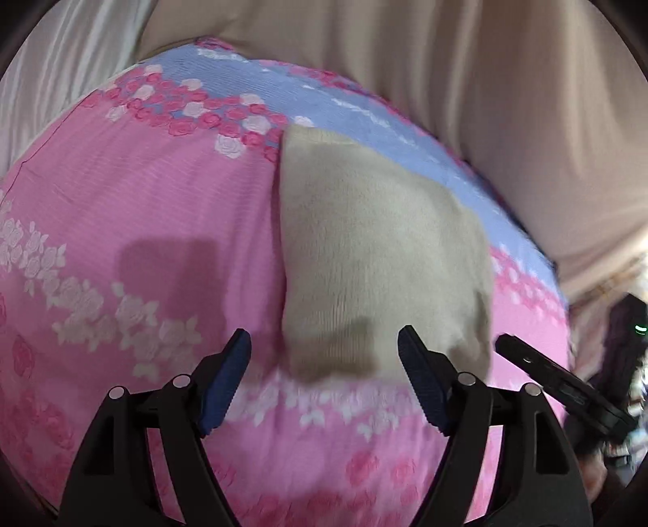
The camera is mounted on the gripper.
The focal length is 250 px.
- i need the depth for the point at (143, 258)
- 151 mm
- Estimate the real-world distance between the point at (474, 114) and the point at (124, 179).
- 598 mm
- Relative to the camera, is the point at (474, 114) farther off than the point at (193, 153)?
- yes
